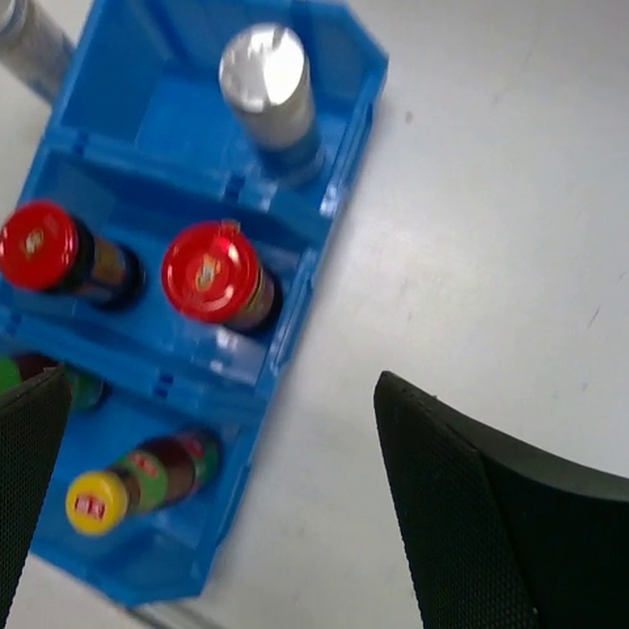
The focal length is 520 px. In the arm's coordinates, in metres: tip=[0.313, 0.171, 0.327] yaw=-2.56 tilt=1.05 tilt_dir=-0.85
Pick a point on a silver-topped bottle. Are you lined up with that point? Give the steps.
Silver-topped bottle: pixel (264, 66)
Spot straight below the gripper: (321, 392)
Offset right in the picture ≈ -0.019 m
Offset up in the picture ≈ 0.206 m
Picture right, in the arm's axes = (cos(yaw), sin(yaw)) = (cos(-2.56), sin(-2.56)) = (-0.836, -0.549)
Picture up, in the arm's axes = (-sin(yaw), cos(yaw)) = (0.549, -0.836)
Move = offset right × picture right + offset up × picture up = -0.019 × (-0.836, -0.549) + 0.206 × (0.549, -0.836) = (0.129, -0.162) m
New position = tip + move = (0.313, 0.171) + (0.129, -0.162) = (0.442, 0.009) m
Length of the move = √(0.129² + (-0.162)²) = 0.207 m
Lined up (within 0.02 m)? 0.207 ≥ 0.02, so no
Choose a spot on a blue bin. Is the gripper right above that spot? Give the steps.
Blue bin: pixel (144, 153)
Spot straight below the gripper: (321, 392)
Offset right in the picture ≈ -0.121 m
Offset up in the picture ≈ 0.179 m
Picture right, in the arm's axes = (cos(yaw), sin(yaw)) = (cos(-2.56), sin(-2.56)) = (-0.836, -0.549)
Picture up, in the arm's axes = (-sin(yaw), cos(yaw)) = (0.549, -0.836)
Move = offset right × picture right + offset up × picture up = -0.121 × (-0.836, -0.549) + 0.179 × (0.549, -0.836) = (0.199, -0.083) m
New position = tip + move = (0.313, 0.171) + (0.199, -0.083) = (0.512, 0.088) m
Length of the move = √(0.199² + (-0.083)²) = 0.216 m
Lined up (within 0.02 m)? 0.216 ≥ 0.02, so no
